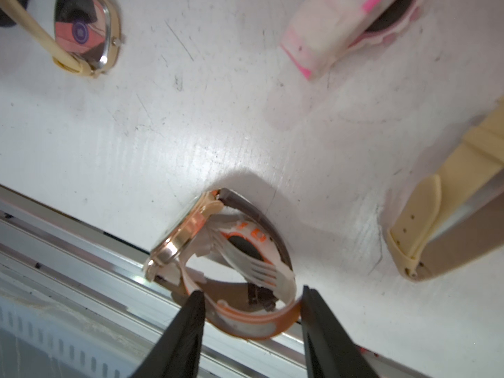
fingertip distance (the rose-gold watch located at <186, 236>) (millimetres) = 43
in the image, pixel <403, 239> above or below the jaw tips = above
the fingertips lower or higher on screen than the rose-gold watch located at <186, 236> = lower
